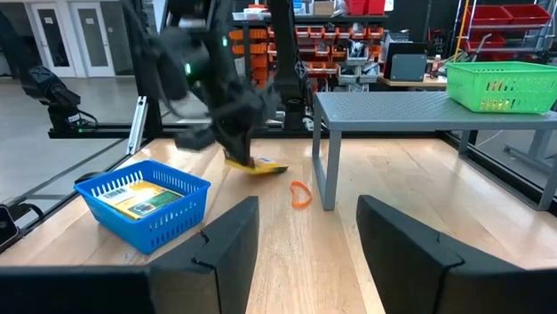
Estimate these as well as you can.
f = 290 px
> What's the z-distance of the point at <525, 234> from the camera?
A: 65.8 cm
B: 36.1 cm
B
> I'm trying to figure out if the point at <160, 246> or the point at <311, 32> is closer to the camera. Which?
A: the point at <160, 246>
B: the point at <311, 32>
A
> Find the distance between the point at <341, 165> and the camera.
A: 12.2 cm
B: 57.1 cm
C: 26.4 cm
B
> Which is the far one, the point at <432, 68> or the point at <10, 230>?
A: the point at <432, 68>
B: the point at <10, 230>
A
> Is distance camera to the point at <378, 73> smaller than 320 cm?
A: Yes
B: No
A
